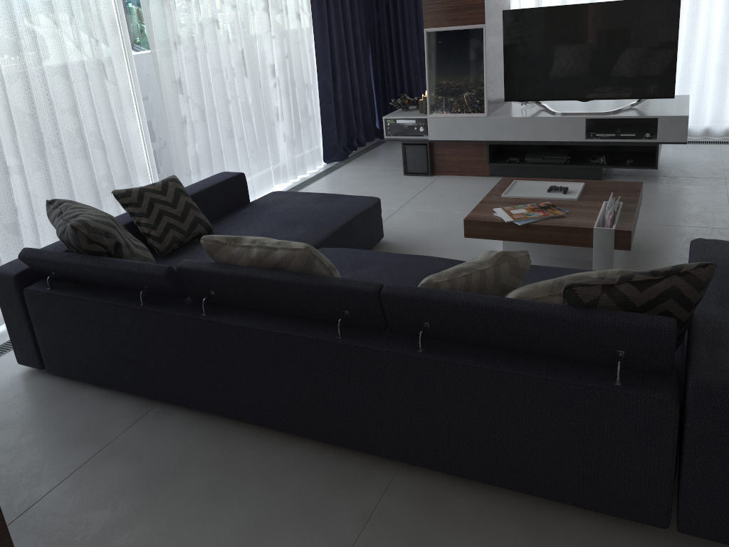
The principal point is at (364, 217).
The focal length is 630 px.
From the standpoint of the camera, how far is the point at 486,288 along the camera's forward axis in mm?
1980

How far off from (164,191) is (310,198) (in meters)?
0.97

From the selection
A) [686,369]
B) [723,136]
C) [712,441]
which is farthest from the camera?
[723,136]

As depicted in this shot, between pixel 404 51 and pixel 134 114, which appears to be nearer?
pixel 134 114

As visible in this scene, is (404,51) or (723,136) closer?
(723,136)

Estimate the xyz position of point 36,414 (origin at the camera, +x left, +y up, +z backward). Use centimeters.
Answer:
(132, -79, -253)

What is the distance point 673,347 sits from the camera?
5.22ft

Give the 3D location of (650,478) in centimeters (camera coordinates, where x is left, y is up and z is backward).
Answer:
(-75, -68, -165)

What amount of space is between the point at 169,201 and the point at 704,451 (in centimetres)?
261

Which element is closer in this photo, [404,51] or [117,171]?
[117,171]

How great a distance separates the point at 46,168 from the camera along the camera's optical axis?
343 cm

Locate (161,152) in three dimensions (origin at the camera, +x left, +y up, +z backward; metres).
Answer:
(1.44, 0.46, -4.46)

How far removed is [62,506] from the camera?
202 cm

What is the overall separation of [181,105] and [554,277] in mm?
2805

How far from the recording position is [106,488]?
82.1 inches

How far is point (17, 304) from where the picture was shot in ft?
8.85

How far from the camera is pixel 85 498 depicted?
2049mm

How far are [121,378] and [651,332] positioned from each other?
1.99m

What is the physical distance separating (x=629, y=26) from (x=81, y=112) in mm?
3705

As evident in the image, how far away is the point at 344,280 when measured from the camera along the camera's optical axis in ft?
6.59

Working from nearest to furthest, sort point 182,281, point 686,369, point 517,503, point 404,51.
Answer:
point 686,369 < point 517,503 < point 182,281 < point 404,51

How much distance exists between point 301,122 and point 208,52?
1.33m

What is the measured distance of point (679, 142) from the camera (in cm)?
440
